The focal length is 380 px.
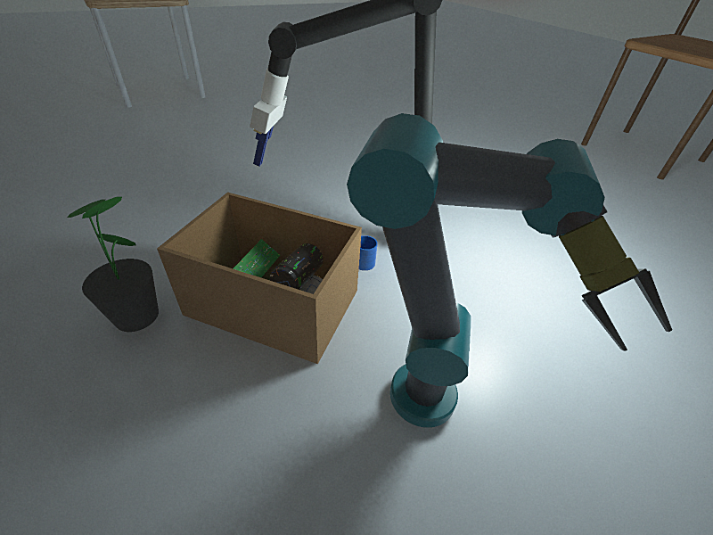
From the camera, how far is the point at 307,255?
3.112 ft

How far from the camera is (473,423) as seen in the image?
0.80m

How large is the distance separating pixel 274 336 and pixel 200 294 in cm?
19.7

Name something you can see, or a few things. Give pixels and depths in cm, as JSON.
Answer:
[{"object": "jar", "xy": [298, 267], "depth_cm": 90.0}, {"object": "mug", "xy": [367, 255], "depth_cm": 109.5}]

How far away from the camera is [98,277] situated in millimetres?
878

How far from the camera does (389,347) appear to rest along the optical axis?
932 mm

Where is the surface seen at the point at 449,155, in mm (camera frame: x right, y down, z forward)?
(120, -144, 491)

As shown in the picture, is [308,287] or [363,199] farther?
[308,287]

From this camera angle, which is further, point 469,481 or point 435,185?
point 469,481

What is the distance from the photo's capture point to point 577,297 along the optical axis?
1095mm

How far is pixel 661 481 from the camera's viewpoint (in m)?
0.73

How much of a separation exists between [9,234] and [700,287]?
2.12m

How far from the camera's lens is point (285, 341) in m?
0.87

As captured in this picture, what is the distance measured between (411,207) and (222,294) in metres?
0.54

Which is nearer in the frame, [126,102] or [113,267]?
[113,267]

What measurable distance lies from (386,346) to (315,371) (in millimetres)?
183

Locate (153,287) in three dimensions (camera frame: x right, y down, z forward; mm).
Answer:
(-487, 48, 914)

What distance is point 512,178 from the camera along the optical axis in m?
0.52
